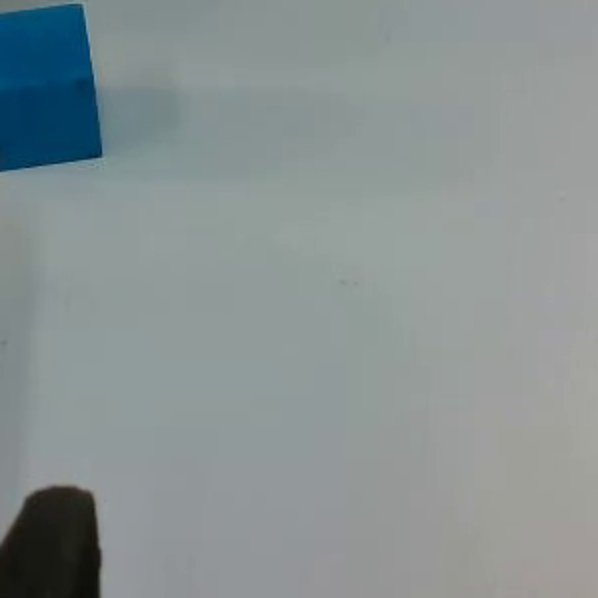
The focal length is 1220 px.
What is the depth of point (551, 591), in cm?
40.1
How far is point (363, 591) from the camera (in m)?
0.40
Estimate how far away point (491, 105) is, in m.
0.55
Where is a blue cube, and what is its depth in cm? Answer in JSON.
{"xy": [37, 87], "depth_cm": 50.1}
